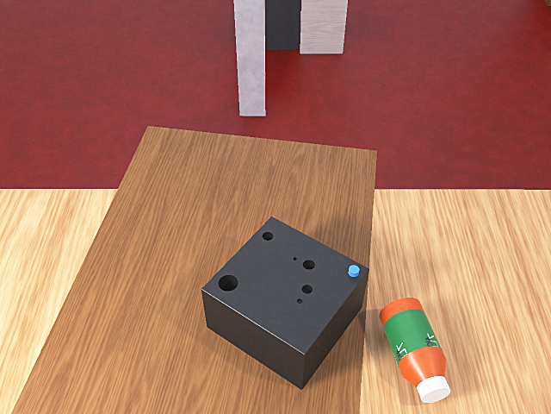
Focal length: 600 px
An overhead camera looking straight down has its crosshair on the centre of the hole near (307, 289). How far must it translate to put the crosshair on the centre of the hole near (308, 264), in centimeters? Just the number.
3
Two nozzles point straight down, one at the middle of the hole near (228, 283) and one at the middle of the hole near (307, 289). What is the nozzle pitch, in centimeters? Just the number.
8
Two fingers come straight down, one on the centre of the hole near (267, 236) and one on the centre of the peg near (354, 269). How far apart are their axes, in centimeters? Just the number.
10
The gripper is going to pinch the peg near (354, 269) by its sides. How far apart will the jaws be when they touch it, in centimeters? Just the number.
1
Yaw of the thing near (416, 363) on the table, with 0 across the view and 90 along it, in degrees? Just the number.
77
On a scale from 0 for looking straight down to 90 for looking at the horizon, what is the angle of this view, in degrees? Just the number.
43
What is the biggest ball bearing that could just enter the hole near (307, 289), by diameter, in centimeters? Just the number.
1
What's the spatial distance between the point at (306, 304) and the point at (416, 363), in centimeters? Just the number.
12
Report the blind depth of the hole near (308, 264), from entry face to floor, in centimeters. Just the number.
1
